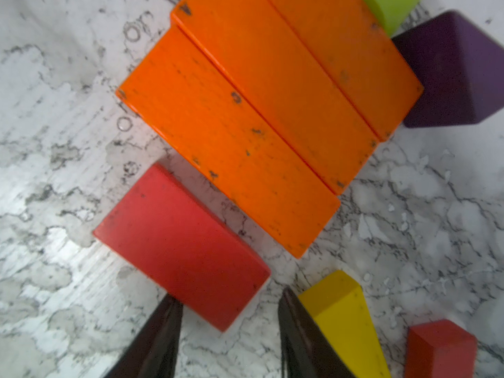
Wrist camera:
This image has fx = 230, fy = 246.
What offset, measured in the gripper's frame, separates the fingertips from the red block at column 441, row 355?
=> Travel 4.2 inches right, 1.7 inches down and 0.2 inches forward.
I'm teleoperating. How do I nudge the gripper in its own frame to get to the orange bar at column 224, row 14?
=> 0.1 inches left, 3.8 inches up and 1.1 inches forward in the hand's frame.
